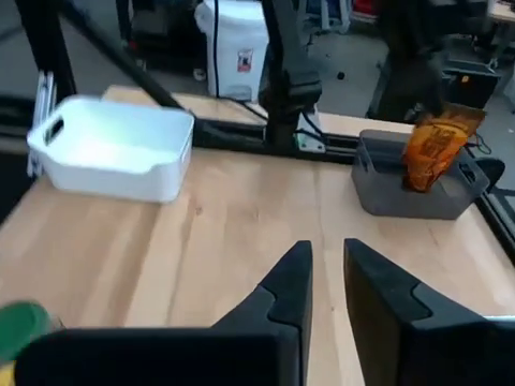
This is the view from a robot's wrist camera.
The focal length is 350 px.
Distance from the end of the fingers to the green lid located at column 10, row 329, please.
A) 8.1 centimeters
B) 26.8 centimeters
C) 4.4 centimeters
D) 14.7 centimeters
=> B
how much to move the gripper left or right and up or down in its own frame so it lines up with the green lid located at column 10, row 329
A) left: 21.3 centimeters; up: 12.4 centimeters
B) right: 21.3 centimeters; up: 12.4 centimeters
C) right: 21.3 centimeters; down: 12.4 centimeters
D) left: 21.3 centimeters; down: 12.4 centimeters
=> D
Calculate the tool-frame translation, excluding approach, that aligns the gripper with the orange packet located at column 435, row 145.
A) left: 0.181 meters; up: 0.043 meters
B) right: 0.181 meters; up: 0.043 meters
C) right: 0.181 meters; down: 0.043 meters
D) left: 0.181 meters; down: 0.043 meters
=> C
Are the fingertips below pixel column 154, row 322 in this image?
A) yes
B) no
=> B
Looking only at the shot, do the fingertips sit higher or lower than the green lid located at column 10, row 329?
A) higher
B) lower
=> A
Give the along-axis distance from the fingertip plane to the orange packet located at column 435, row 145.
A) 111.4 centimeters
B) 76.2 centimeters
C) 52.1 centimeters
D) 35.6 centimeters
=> D
